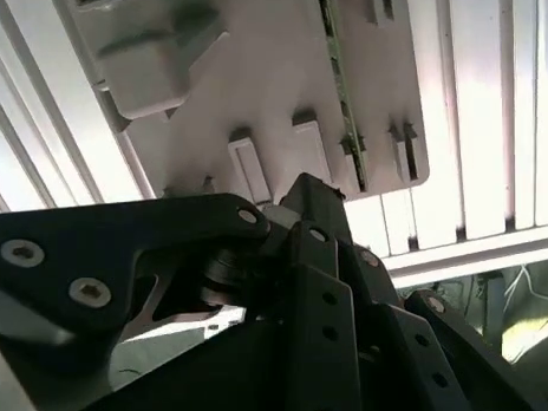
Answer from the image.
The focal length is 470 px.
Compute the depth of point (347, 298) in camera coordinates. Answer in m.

0.10

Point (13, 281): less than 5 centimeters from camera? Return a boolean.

False

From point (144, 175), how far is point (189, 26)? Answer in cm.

12

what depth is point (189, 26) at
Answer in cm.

31

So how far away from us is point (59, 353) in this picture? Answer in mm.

69

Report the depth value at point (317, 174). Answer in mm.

342

